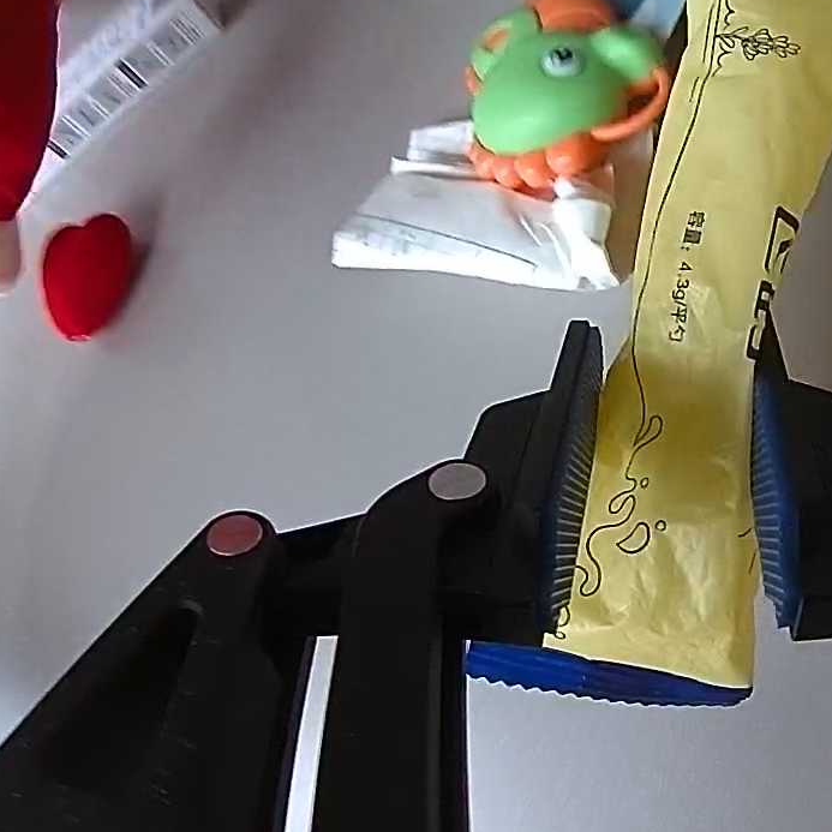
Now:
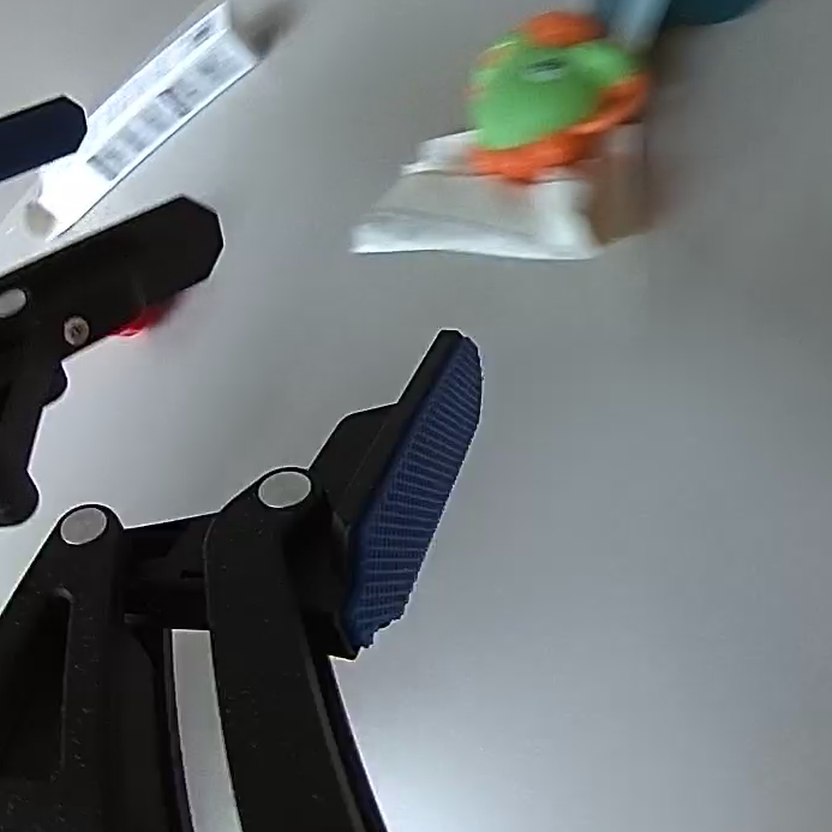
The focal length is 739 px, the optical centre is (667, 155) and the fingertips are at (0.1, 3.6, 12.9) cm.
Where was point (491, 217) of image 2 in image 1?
[495, 235]
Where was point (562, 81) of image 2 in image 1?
[581, 73]
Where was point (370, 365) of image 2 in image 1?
[355, 409]
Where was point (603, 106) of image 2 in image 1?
[629, 106]
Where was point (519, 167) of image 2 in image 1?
[528, 175]
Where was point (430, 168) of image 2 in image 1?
[423, 167]
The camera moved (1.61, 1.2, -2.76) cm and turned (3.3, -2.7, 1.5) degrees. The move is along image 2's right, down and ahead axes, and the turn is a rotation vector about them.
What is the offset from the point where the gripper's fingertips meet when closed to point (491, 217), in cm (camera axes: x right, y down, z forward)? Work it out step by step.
Same point in image 1: (495, 235)
Lens distortion: small
With the camera's turn undone = (495, 235) rotated by (-3.3, 2.7, -1.5) degrees = (533, 281)
Disparity in y = 281 - 217 = 64 px
Pixels from centre = 281 - 155 = 126 px
Depth = (focal length · move down - pixels from centre · move ahead) / disparity = (739 · 1.2 - 126 · (-2.76)) / 64 = (886.8 - (-347.76)) / 64 = 1234.56 / 64 = 19.3 cm
Right of the camera = (x - centre x) · depth / focal length = (491 - 667) · 19.3 / 739 = -4.6 cm
Down from the camera = (y - centre y) · depth / focal length = (217 - 155) · 19.3 / 739 = 1.6 cm
From the fingertips = (right, down, depth) - fingertips = (-4.6, 1.6, 19.3) - (0.1, 3.6, 12.9) = (-4.7, -2.0, 6.4) cm
If I closed now, would that point be between the fingertips? no
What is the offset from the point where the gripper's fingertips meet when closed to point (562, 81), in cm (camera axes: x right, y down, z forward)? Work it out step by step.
Same point in image 1: (581, 73)
Lens distortion: small
With the camera's turn undone = (581, 73) rotated by (-3.3, 2.7, -1.5) degrees = (615, 118)
Disparity in x = 615 - 562 = 53 px
Pixels from centre = 615 - 667 = -52 px
Depth = (focal length · move right - pixels from centre · move ahead) / disparity = (739 · 1.61 - (-52) · (-2.76)) / 53 = (1189.79 - 143.52) / 53 = 1046.27 / 53 = 19.7 cm
Right of the camera = (x - centre x) · depth / focal length = (562 - 667) · 19.7 / 739 = -2.8 cm
Down from the camera = (y - centre y) · depth / focal length = (81 - 155) · 19.7 / 739 = -2.0 cm
From the fingertips = (right, down, depth) - fingertips = (-2.8, -2.0, 19.7) - (0.1, 3.6, 12.9) = (-2.9, -5.6, 6.8) cm
If I closed now, would that point be between the fingertips? no
